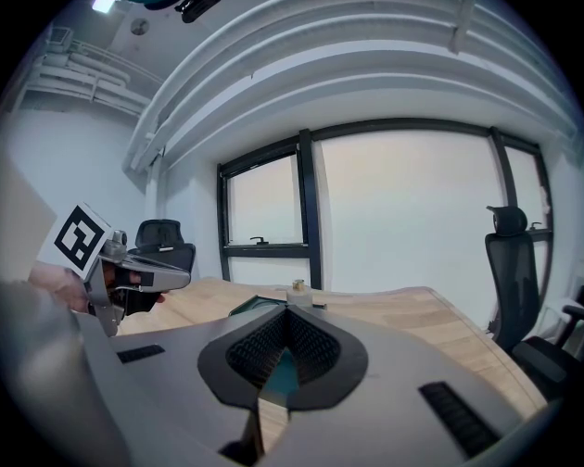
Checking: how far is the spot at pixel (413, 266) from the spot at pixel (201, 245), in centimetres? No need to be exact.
~158 centimetres
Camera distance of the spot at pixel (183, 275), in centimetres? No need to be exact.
17 centimetres, roughly.
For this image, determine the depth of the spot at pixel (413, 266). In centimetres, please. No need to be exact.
Around 73 centimetres.
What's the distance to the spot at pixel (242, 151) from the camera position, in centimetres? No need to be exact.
109 centimetres, roughly.
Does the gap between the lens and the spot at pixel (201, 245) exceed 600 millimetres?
yes
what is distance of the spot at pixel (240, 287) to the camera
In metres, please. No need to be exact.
It's about 0.71 metres away.
